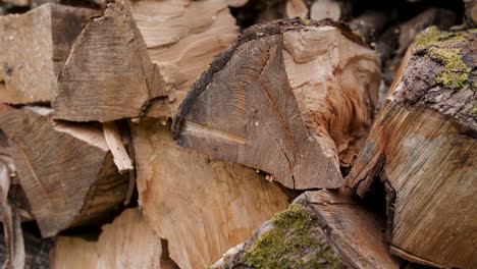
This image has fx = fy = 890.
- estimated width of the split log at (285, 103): 20.0 cm
